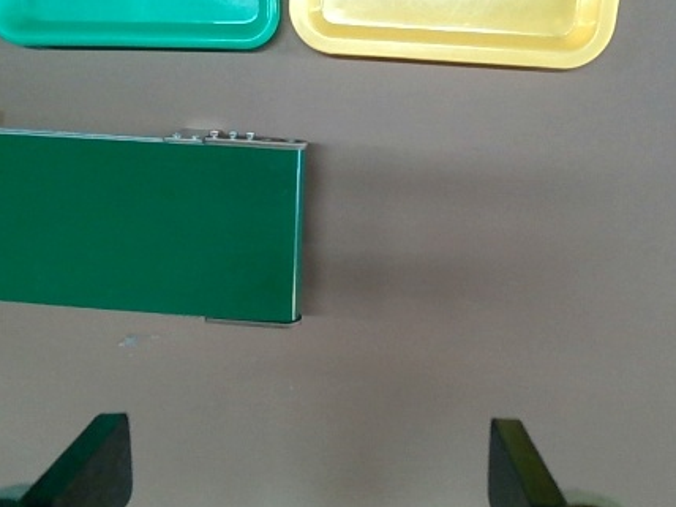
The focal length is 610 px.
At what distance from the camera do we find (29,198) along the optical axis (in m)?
0.51

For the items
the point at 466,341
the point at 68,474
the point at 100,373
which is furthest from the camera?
the point at 100,373

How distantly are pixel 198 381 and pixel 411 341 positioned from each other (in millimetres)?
221

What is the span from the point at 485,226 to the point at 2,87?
1.515ft

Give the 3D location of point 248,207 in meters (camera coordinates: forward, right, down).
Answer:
(0.504, -0.073, -0.038)

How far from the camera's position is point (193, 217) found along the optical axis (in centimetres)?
50.9

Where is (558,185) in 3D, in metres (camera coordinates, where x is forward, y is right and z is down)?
(0.543, 0.199, -0.061)

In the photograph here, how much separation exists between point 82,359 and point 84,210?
0.20 metres

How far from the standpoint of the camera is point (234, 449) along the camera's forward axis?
0.66 metres

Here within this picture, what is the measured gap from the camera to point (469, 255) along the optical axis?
0.57 metres

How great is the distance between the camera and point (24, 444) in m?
0.68

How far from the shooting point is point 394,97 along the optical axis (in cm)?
52.9

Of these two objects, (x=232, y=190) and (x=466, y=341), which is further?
(x=466, y=341)

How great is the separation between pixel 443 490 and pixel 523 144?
370 mm

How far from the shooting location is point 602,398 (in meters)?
0.61

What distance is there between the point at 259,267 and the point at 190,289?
6.3 cm

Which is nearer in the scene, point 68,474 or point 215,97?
point 68,474

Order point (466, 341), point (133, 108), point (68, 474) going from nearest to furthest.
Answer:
1. point (68, 474)
2. point (133, 108)
3. point (466, 341)

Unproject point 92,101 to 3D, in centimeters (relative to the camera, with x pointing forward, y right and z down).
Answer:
(55.3, -22.4, -13.8)

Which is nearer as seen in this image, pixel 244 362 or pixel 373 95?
pixel 373 95

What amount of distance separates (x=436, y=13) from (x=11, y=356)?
541 millimetres

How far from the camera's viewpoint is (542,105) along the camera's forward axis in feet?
1.71

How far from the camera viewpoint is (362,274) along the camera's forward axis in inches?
23.03
